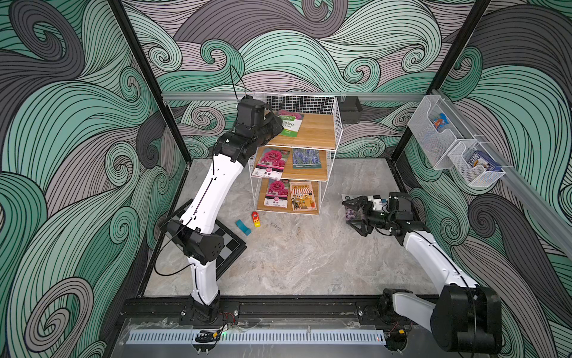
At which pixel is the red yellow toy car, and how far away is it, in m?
(255, 215), 0.978 m
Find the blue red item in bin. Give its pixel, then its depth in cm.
(442, 120), 84.1 cm
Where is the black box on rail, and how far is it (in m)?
(351, 109), 0.975 m
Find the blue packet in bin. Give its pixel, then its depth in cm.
(477, 157), 68.7 cm
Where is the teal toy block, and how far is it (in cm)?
(238, 222), 97.7 cm
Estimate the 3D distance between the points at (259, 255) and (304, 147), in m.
0.483
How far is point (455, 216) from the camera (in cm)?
84.9
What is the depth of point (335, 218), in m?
0.995
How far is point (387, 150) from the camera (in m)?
1.240
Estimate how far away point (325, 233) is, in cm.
94.9
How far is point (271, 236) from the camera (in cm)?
93.8
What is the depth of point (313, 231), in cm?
95.5
